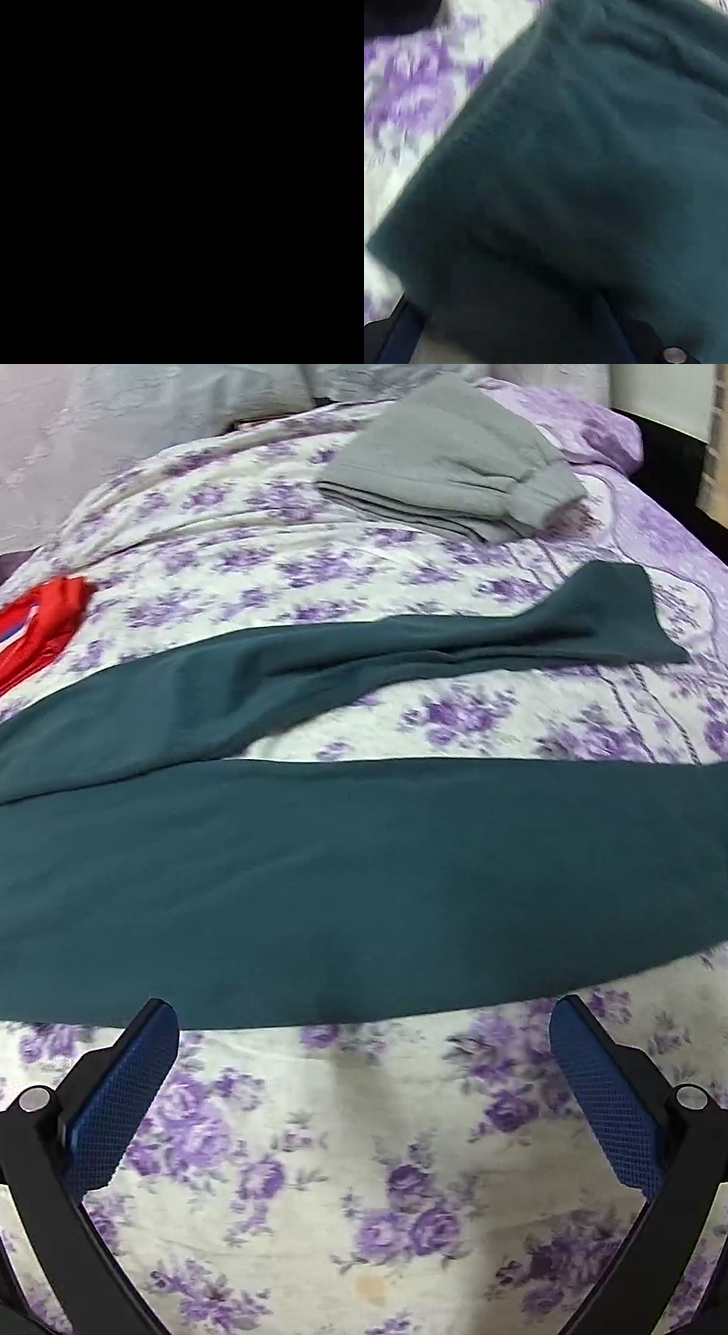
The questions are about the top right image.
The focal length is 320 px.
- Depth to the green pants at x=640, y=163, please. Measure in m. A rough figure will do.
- The camera is 0.13 m from the green pants at x=640, y=163.
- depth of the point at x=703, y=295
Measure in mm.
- The camera is 123 mm from the point at x=703, y=295.
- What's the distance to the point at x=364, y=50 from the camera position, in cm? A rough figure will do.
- 12 cm or so.
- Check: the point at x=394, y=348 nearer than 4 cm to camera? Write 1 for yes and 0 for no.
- 0
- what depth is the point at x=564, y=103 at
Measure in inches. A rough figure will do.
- Its depth is about 5 in.
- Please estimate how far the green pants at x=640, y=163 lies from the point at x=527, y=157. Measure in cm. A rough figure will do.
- I get 5 cm.
